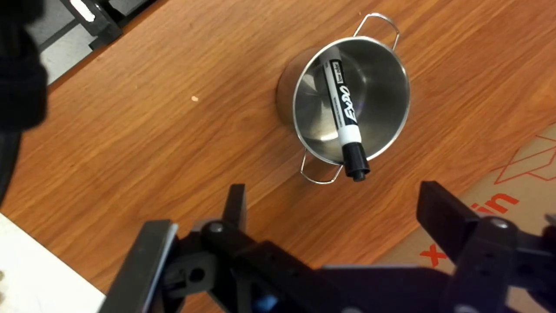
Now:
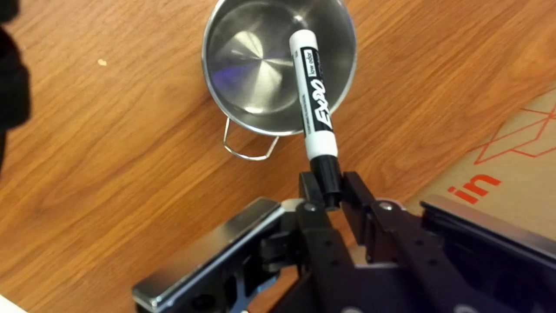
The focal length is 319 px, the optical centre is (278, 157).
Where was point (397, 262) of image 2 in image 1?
on the gripper
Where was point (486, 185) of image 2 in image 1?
[506, 204]
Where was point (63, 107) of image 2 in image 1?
[161, 135]
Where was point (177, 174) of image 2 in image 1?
[247, 189]
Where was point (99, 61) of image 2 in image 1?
[192, 97]
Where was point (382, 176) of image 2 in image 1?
[415, 192]
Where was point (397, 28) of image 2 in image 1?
[433, 69]
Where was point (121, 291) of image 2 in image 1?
hidden
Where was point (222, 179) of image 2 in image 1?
[283, 194]
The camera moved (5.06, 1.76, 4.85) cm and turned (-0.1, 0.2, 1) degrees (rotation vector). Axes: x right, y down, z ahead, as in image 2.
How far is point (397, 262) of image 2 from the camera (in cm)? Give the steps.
Match in image 1: it moves with the camera, so can't triangulate
Depth ≈ 9.6 cm
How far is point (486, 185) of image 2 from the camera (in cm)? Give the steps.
Match in image 1: (506, 204)
Lens distortion: small
Without the rotation = (506, 204) rotated by (0.1, -0.2, -1) degrees = (505, 199)
Disparity in x = 505 − 486 = 19 px
Pixels from centre = 505 − 278 = 227 px
Depth = (focal length × move right − pixels from centre × move ahead) / disparity = (319 × 5.06 − 227 × 4.85) / 19 = (1614.14 − 1100.95) / 19 = 513.19 / 19 = 27.0 cm
